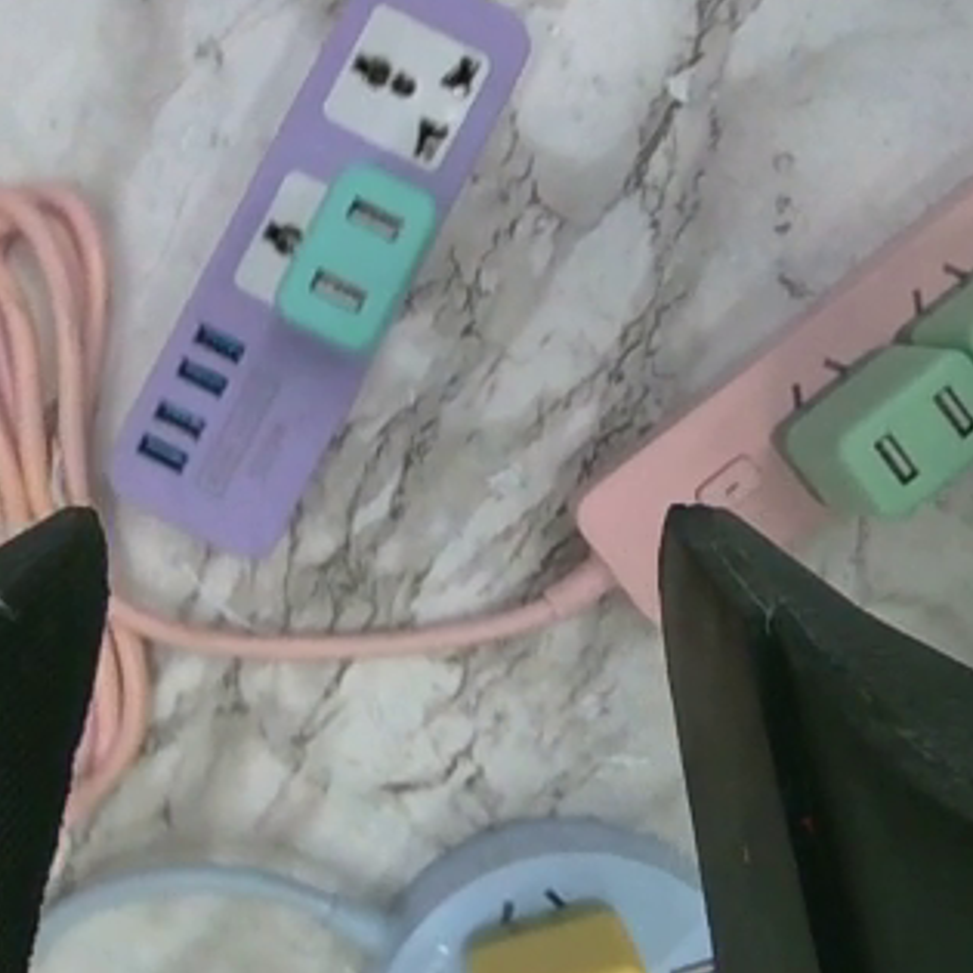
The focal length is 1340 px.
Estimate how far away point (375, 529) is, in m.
0.374
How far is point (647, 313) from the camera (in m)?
0.381
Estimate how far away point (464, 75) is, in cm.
34.8
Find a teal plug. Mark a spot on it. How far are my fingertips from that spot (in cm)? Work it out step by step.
Where the fingertips would meet: pixel (382, 532), depth ≈ 14.9 cm
Teal plug: pixel (366, 239), depth ≈ 30.0 cm
Forward = object depth - fingertip depth = 30.0 - 14.9 = 15.1 cm
Right of the fingertips ≈ -1.1 cm
Down from the fingertips ≈ -4.7 cm
Total distance = sqrt(forward^2 + right^2 + down^2) = sqrt(15.1^2 + (-1.1)^2 + (-4.7)^2) = 15.9 cm
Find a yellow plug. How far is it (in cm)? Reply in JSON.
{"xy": [557, 968], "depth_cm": 31.0}
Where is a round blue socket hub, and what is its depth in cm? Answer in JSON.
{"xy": [529, 872], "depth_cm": 34.5}
